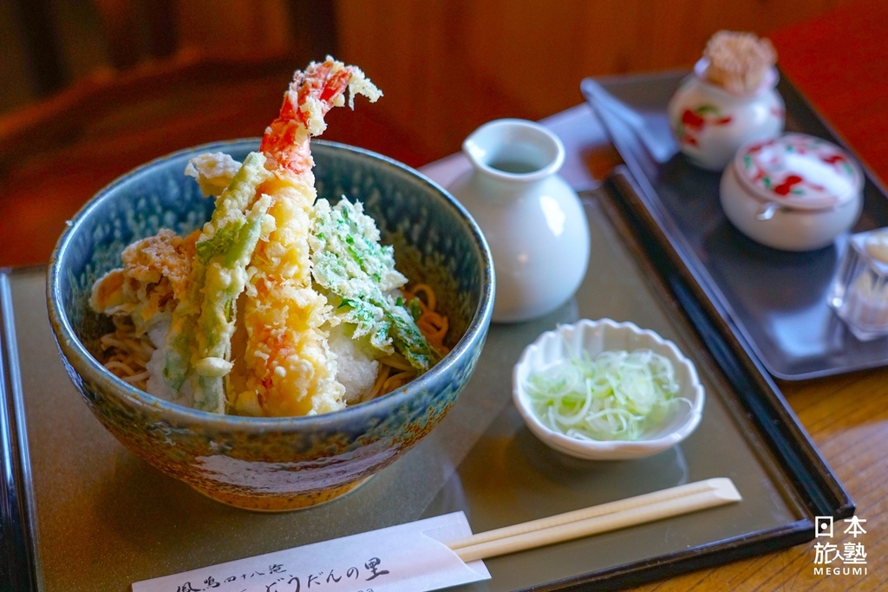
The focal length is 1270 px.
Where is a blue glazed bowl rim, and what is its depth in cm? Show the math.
Pixel: (249, 421)
Edge pixels: (49, 315), (490, 308)
Size in pixels = sqrt((490 - 49)^2 + (315 - 308)^2) = 441 px
Real size ≈ 16.7 cm
Distance = focal length * real size / size in pixels = 1270 * 16.7 / 441 = 48.1 cm
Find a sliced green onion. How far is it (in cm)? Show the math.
Pixel: (604, 394)
Edge pixels: (530, 400), (679, 387)
Size in pixels = sqrt((679 - 530)^2 + (400 - 387)^2) = 150 px
Real size ≈ 6.9 cm
Distance = focal length * real size / size in pixels = 1270 * 6.9 / 150 = 58.4 cm
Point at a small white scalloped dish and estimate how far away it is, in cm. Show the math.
Pixel: (596, 345)
Edge pixels: (518, 361), (702, 413)
Size in pixels = sqrt((702 - 518)^2 + (413 - 361)^2) = 191 px
Real size ≈ 8.9 cm
Distance = focal length * real size / size in pixels = 1270 * 8.9 / 191 = 59.2 cm
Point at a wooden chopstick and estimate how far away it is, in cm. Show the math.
Pixel: (598, 520)
Edge pixels: (449, 547), (734, 488)
Size in pixels = sqrt((734 - 449)^2 + (547 - 488)^2) = 291 px
Real size ≈ 12.3 cm
Distance = focal length * real size / size in pixels = 1270 * 12.3 / 291 = 53.7 cm
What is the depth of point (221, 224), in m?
0.490
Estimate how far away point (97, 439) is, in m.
0.564
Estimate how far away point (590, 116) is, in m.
0.811
